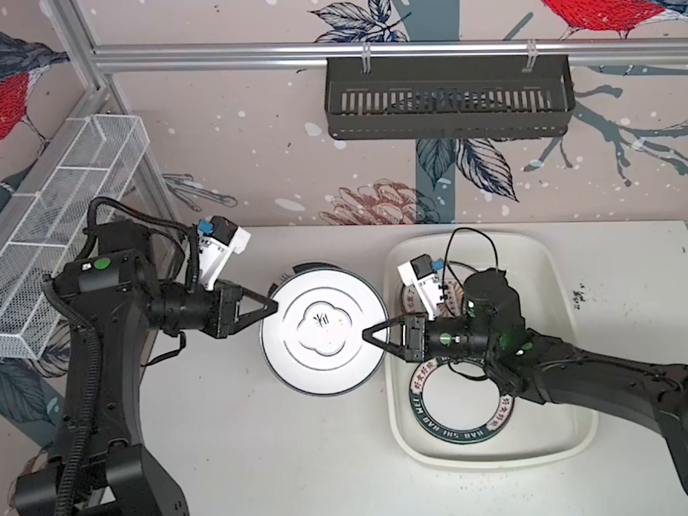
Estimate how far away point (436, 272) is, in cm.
77.9
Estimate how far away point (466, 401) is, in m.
0.948
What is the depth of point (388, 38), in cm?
95.9
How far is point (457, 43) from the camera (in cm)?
95.2
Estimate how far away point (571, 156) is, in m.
1.154
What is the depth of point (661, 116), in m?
1.073
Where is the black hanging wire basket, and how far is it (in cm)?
(365, 101), 95.5 cm
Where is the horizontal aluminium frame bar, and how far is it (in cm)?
(109, 55), 94.1 cm
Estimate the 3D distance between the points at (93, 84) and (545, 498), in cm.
102.1
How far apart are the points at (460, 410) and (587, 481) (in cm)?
22.6
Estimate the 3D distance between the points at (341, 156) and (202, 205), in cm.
34.7
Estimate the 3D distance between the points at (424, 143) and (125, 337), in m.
0.739
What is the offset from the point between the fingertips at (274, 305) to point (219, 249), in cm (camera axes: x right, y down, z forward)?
-5.3, -7.4, -6.8
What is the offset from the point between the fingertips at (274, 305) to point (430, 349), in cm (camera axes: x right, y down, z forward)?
21.6, 5.9, -1.3
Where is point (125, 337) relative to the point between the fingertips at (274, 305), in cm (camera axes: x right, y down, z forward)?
-7.9, 1.8, -24.8
